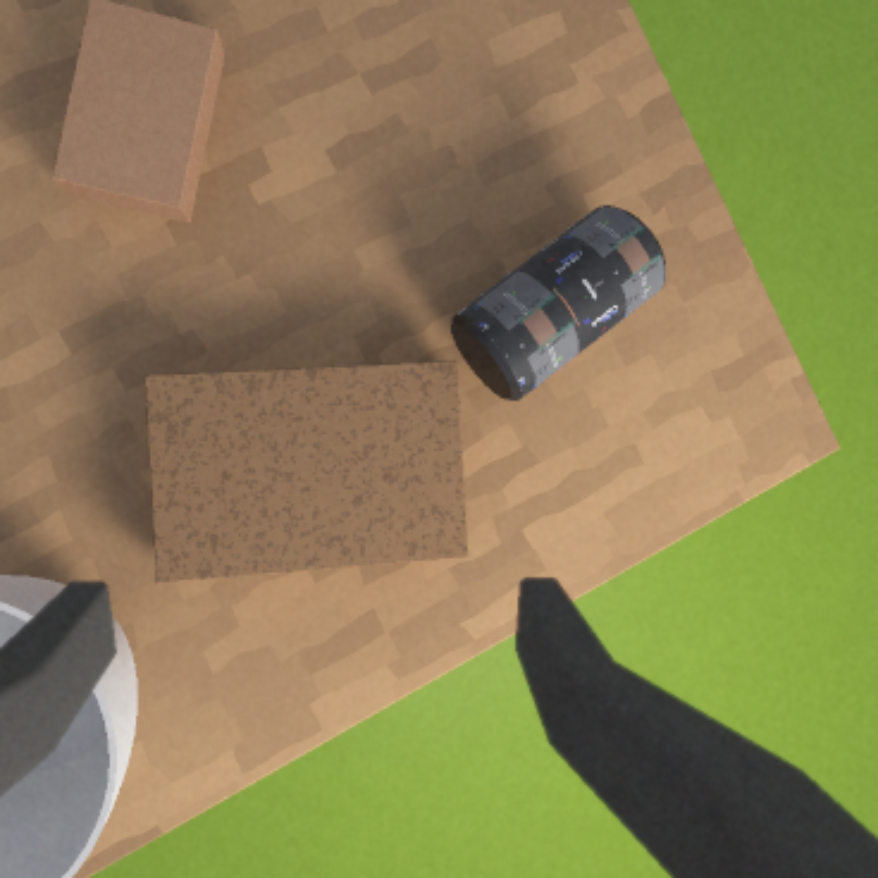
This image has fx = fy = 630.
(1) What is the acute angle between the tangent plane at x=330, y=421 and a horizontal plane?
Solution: ~0 degrees
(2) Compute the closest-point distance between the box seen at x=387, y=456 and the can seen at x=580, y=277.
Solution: ~0.012 m
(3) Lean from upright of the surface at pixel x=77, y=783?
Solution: ~18 degrees
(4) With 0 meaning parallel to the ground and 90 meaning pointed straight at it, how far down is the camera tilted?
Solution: ~79 degrees
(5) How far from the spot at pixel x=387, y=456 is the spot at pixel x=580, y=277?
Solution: ~0.153 m
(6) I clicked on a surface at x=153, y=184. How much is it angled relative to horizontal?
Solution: ~0 degrees
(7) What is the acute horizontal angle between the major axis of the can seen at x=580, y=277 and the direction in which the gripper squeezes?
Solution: ~37 degrees
